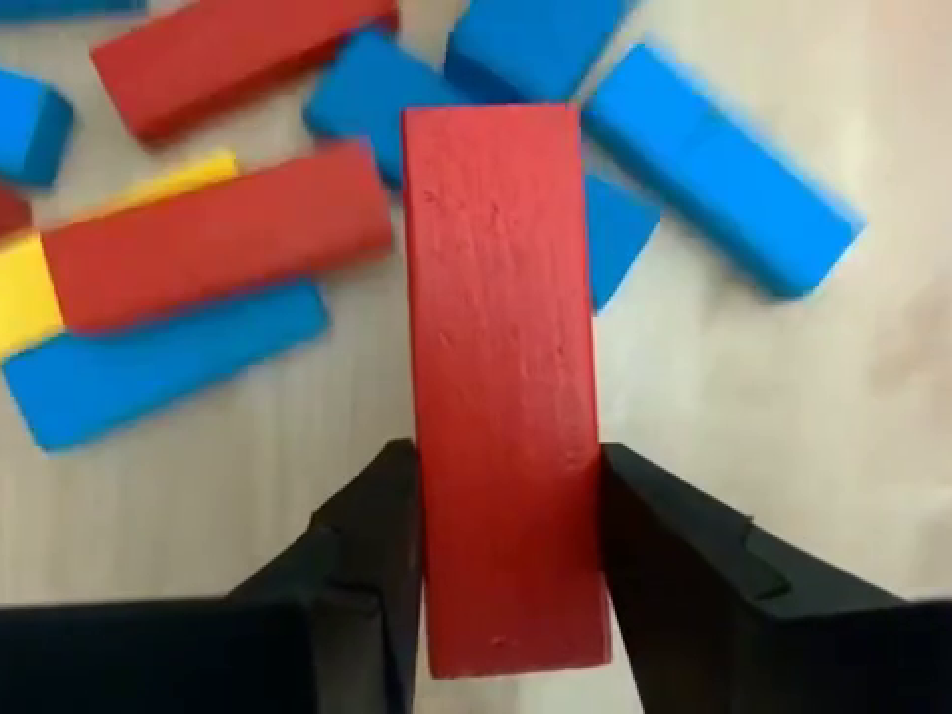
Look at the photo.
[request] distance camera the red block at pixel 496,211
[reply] 9.5 cm
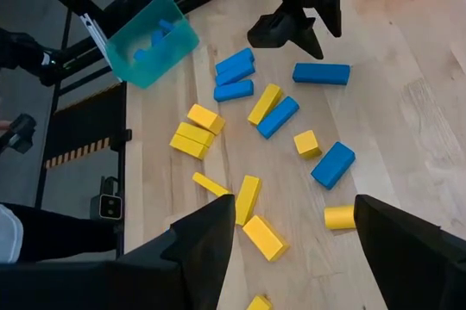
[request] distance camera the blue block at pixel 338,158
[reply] 38.1 cm
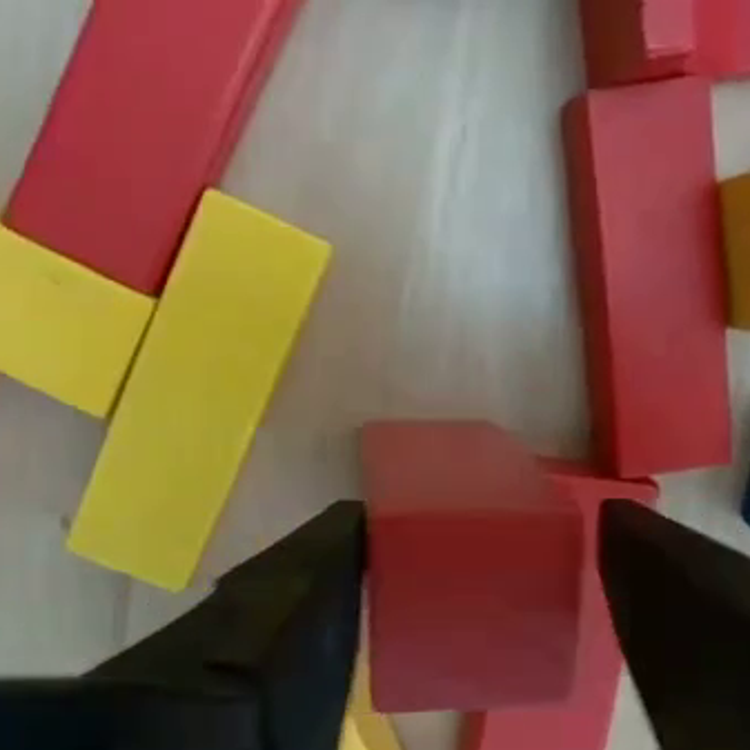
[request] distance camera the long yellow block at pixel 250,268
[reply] 13.3 cm
